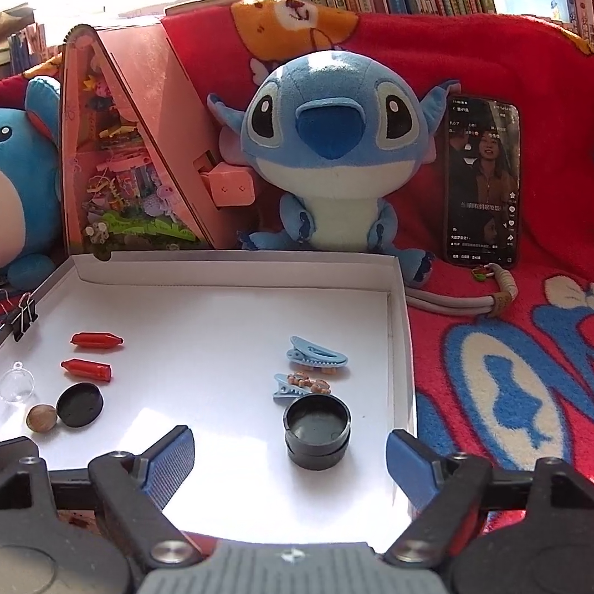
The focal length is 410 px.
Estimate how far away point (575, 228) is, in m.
0.337
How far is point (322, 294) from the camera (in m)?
0.327
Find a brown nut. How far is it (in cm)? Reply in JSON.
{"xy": [41, 418], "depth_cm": 22.5}
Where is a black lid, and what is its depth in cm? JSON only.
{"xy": [78, 405], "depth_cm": 24.6}
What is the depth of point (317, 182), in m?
0.292
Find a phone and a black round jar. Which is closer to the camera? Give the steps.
Phone: at (483, 180), depth: about 33.7 cm
Black round jar: at (318, 430), depth: about 21.5 cm
Compare the depths: 21.5 < 33.7
Closer: black round jar
